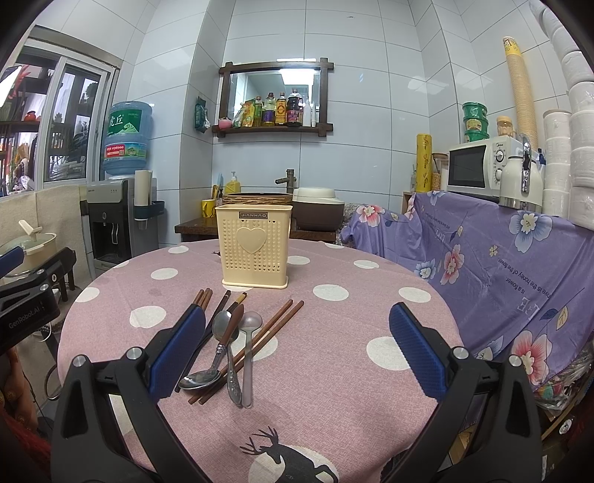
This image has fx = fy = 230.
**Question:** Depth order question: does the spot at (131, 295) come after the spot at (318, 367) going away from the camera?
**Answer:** yes

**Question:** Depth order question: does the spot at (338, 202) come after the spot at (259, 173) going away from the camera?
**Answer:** no

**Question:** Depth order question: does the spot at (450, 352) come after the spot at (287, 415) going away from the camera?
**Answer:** no

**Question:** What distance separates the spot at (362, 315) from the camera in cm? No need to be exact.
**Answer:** approx. 35 cm

